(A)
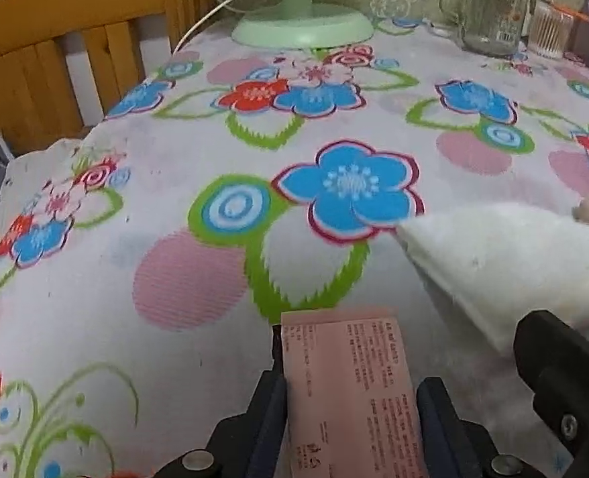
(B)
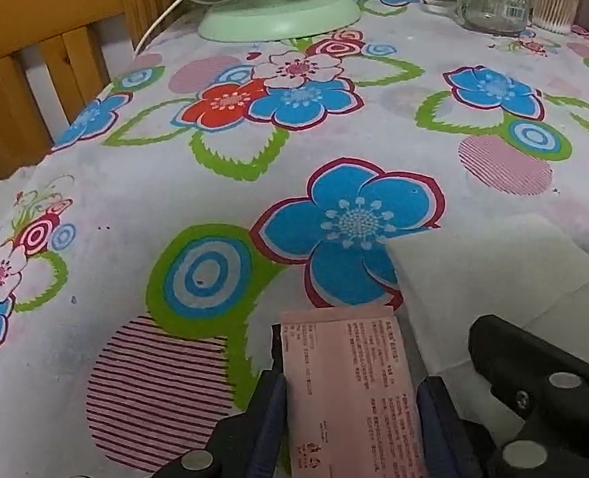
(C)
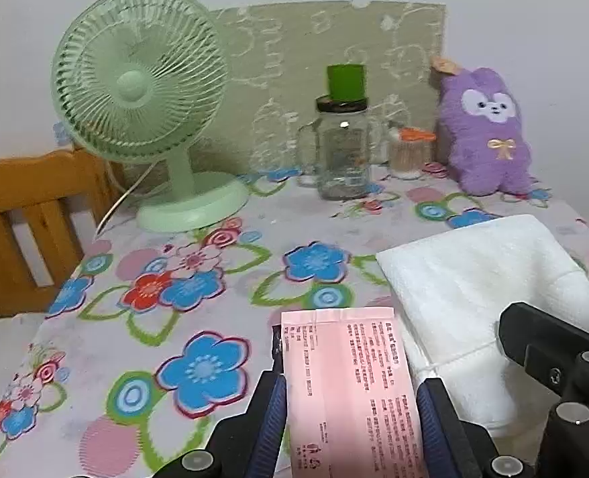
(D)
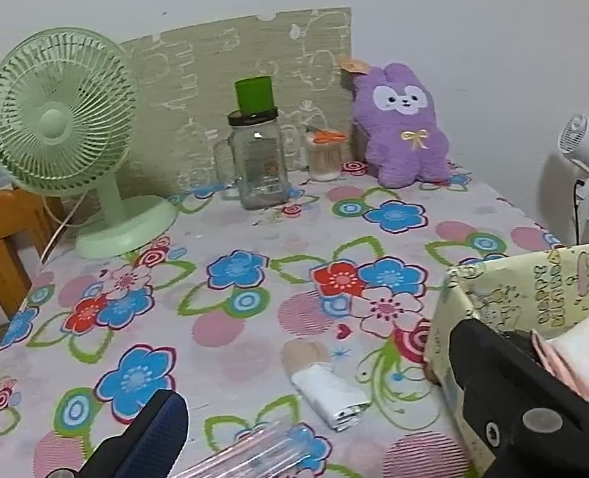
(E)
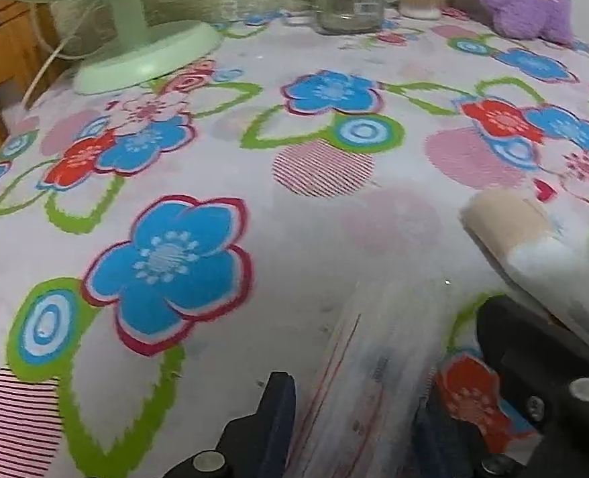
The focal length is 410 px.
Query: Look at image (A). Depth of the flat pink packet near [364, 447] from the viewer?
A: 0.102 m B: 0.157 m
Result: A
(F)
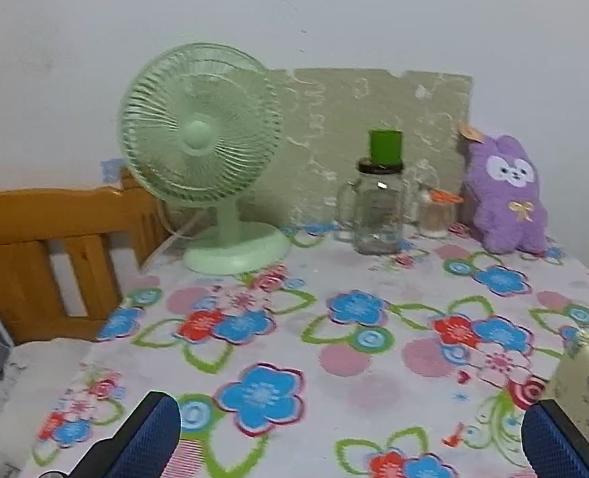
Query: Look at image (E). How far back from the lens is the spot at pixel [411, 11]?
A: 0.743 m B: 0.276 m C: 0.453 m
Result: C
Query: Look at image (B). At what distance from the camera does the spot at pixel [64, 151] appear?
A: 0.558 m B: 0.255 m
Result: B
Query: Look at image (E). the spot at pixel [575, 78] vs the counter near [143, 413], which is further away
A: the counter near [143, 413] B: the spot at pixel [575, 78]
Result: B
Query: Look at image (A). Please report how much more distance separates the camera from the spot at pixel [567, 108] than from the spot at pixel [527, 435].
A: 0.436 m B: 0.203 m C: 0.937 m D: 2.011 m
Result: B
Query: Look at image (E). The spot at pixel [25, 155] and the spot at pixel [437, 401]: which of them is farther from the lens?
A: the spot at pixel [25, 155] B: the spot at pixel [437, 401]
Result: A
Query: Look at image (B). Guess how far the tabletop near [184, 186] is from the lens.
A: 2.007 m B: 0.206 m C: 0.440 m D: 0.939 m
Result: B
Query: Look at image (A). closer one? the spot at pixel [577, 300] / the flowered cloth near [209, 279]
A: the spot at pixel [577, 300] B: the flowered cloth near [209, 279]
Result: A
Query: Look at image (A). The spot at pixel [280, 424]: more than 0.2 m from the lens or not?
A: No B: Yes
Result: A
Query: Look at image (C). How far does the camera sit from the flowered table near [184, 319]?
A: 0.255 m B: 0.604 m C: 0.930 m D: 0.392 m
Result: D
